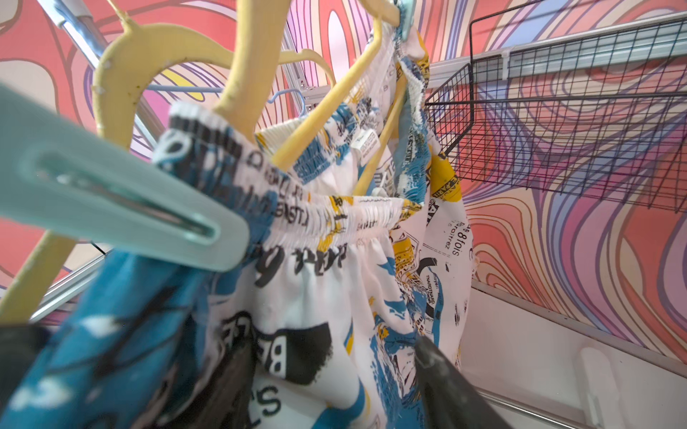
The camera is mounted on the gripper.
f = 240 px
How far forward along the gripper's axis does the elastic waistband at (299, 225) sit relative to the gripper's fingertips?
19 mm
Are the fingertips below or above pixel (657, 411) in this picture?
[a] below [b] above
[b] above
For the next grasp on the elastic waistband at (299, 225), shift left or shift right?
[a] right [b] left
[b] left
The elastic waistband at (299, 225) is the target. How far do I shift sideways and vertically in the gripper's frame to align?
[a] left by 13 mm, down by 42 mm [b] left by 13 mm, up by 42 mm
[b] left by 13 mm, up by 42 mm
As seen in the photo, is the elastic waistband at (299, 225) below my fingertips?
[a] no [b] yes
[a] no
